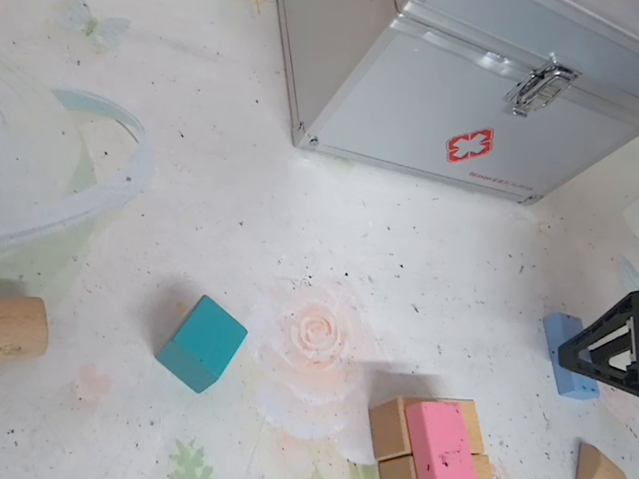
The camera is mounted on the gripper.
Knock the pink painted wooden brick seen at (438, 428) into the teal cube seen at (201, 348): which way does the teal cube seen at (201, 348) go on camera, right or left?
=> left
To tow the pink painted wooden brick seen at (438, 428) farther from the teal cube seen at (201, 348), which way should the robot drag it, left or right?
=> right
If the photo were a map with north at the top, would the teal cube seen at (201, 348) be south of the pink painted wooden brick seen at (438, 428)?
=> no
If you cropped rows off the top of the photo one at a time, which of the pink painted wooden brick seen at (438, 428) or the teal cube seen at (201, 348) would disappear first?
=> the teal cube
